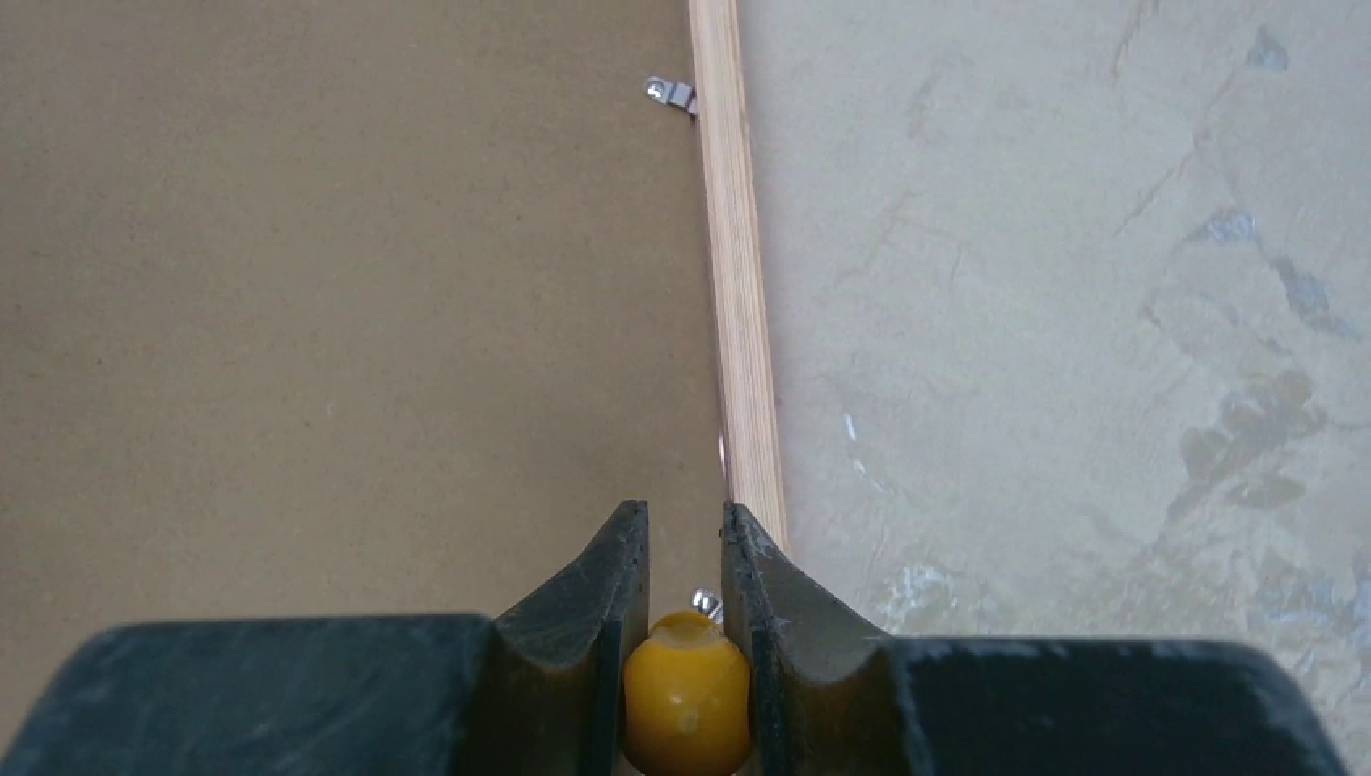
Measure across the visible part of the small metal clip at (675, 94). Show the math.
Actual size ≈ 1.8 cm
Edge pixels: (645, 82), (695, 102)
Apparent size = √((695 - 645)² + (102 - 82)²) = 54 px
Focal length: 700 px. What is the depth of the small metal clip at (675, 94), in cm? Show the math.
Distance from the camera = focal length · actual size / apparent size = 700 · 1.8 / 54 = 23.3 cm
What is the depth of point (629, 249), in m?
0.227
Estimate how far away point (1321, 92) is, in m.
0.260
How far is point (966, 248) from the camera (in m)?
0.246
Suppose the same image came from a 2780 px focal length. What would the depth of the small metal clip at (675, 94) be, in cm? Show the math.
Distance from the camera = focal length · actual size / apparent size = 2780 · 1.8 / 54 = 92.7 cm
